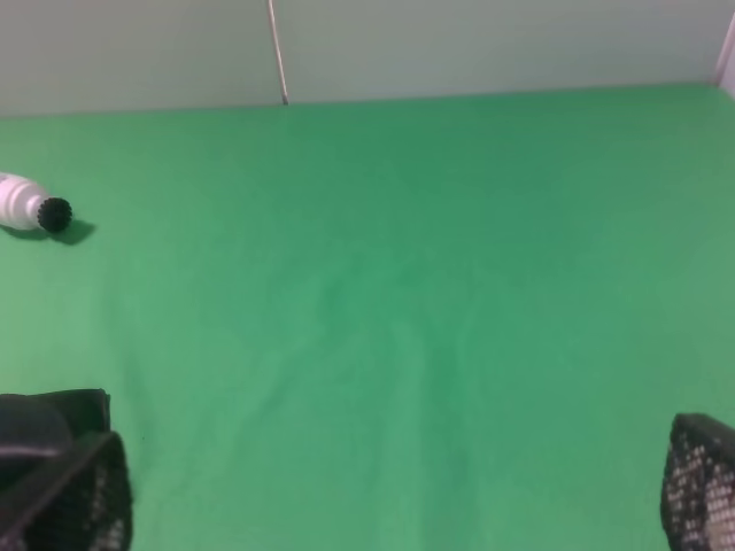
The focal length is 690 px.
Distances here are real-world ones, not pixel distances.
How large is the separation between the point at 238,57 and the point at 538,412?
415 mm

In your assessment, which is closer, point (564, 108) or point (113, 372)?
point (113, 372)

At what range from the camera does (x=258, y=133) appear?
0.638 m

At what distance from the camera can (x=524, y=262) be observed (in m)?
0.509

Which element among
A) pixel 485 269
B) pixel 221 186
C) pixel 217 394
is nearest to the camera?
pixel 217 394

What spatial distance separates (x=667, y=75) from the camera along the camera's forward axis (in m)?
0.666

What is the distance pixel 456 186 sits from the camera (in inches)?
22.65

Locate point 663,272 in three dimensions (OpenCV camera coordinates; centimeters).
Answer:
(21.2, -0.6, 49.6)

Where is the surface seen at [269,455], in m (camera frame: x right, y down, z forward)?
(-0.056, 0.102, 0.406)

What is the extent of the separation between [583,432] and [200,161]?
39.0cm

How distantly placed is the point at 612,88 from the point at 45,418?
565 millimetres

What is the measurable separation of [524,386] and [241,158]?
0.324 meters

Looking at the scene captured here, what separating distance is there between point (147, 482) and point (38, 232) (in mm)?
252

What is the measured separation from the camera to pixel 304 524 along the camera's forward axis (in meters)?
0.376

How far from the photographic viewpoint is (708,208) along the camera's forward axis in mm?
542

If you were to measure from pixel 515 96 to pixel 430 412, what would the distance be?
37.1cm

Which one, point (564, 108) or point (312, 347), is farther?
point (564, 108)

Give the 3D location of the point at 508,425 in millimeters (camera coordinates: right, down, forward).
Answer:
(85, 86, 413)

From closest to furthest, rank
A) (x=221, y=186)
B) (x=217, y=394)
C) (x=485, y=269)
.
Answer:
1. (x=217, y=394)
2. (x=485, y=269)
3. (x=221, y=186)

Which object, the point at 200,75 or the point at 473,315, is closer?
the point at 473,315

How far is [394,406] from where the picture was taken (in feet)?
1.396

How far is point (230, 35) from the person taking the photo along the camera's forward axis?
616 mm

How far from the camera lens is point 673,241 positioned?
1.700 ft
